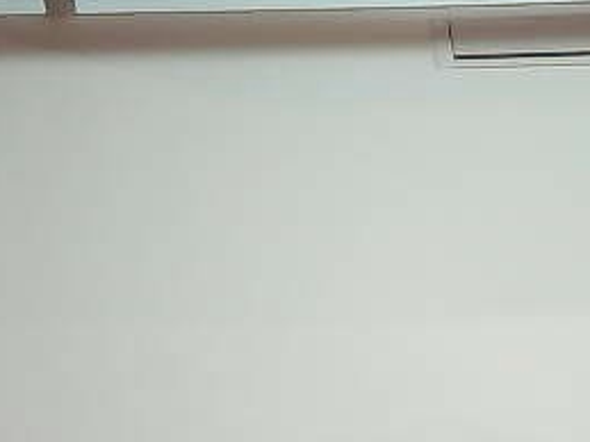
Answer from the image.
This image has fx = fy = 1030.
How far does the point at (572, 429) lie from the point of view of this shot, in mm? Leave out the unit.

358

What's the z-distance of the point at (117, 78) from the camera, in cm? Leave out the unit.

73.4

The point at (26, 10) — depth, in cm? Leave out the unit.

90.7

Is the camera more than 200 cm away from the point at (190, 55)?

no

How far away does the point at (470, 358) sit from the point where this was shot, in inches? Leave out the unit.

15.8

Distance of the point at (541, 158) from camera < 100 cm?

yes

